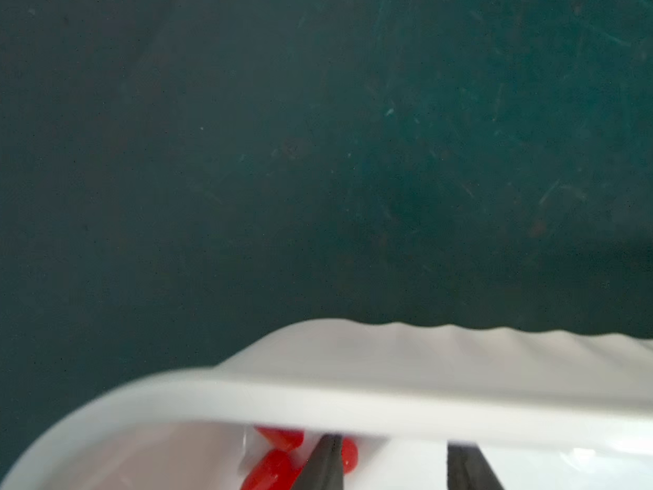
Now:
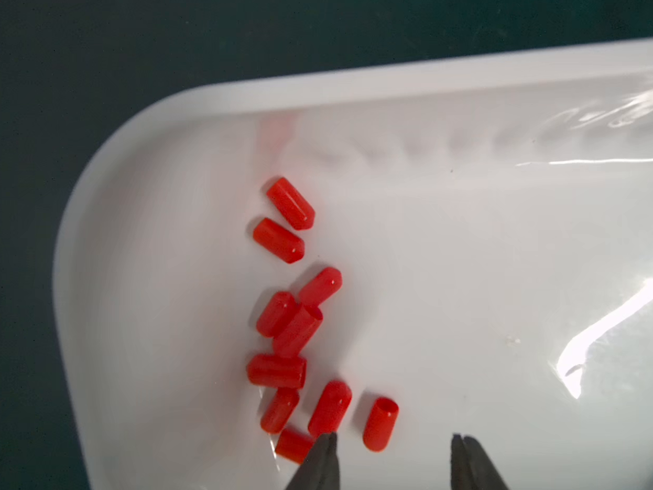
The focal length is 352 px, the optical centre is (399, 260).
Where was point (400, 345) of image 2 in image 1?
out of view
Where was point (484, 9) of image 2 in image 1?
[562, 164]
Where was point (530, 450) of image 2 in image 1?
out of view
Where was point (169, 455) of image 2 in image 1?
out of view
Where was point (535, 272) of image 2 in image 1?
[587, 474]
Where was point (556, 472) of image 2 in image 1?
out of view
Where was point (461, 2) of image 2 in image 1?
[536, 153]
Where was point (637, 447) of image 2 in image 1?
out of view
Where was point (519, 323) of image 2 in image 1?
out of view
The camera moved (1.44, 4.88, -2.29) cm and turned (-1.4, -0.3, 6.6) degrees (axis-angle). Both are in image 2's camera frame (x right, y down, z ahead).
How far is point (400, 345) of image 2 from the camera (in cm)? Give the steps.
Match in image 1: out of view, so can't triangulate
Depth by eye ≈ 14.3 cm
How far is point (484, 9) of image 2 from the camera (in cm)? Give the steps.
Match in image 1: (562, 164)
Lens distortion: small, but non-square pixels can throw off triangulation
Depth by eye ≈ 12.3 cm
